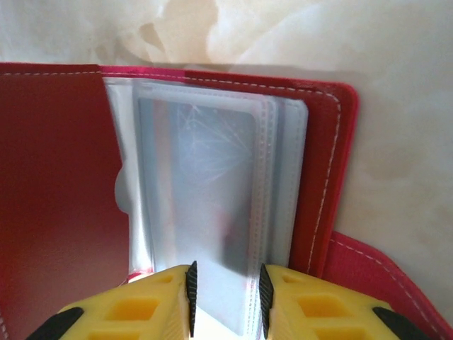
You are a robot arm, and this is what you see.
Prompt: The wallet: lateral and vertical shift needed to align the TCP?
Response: Go 61 mm left and 6 mm up.

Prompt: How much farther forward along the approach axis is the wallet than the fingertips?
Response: Around 15 mm to go.

